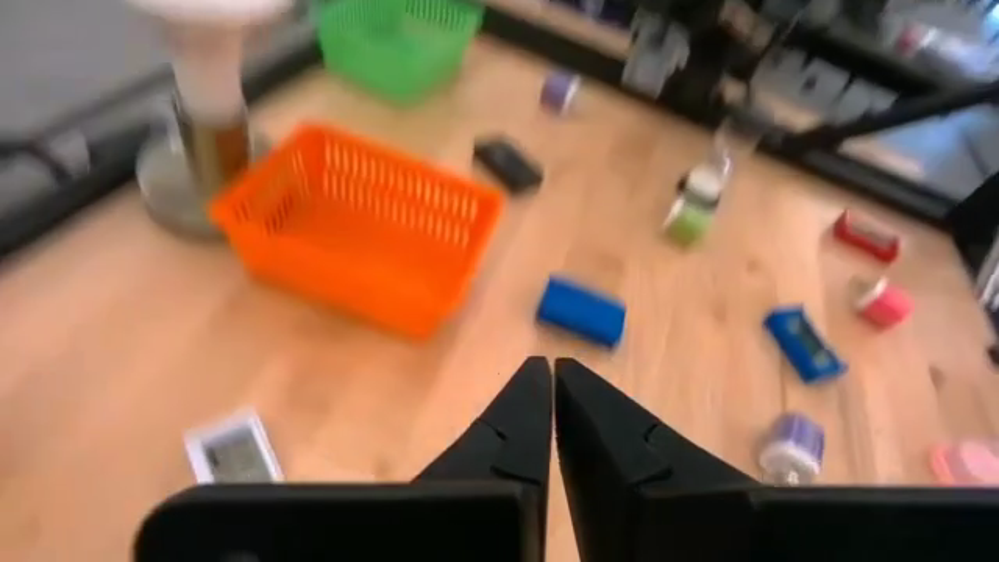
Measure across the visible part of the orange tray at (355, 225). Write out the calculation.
Actual span ≈ 11.6 cm
Edge pixels: (319, 300), (381, 145)
Apparent span = sqrt((381 - 319)^2 + (300 - 145)^2) = 167 px
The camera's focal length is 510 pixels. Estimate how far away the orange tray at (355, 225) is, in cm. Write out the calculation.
Depth = focal length * actual span / apparent span = 510 * 11.6 / 167 = 35.4 cm
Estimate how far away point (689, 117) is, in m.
0.617
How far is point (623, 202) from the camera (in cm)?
47.8
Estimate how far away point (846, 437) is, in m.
0.366
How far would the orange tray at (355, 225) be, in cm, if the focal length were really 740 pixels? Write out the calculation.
Depth = focal length * actual span / apparent span = 740 * 11.6 / 167 = 51.4 cm
